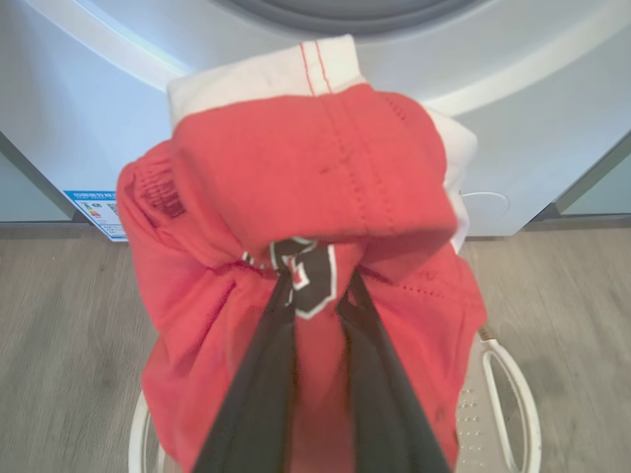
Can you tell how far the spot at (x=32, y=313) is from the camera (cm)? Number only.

45

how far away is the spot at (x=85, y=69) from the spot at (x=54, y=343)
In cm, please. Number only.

37

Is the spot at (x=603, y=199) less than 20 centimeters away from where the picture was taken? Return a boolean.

false

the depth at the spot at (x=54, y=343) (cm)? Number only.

43

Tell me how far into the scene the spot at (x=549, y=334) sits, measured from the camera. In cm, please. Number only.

44

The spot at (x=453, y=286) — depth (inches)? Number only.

4

